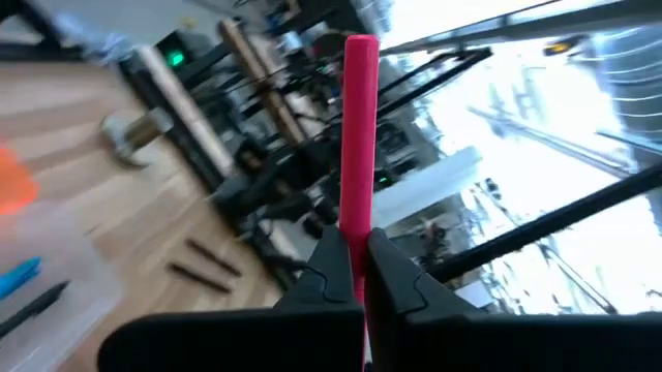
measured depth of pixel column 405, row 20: 428.9cm
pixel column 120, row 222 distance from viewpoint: 46.8cm
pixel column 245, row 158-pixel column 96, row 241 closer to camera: pixel column 96, row 241
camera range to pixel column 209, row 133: 81.2cm
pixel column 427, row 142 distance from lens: 484.3cm
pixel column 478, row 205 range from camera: 471.9cm
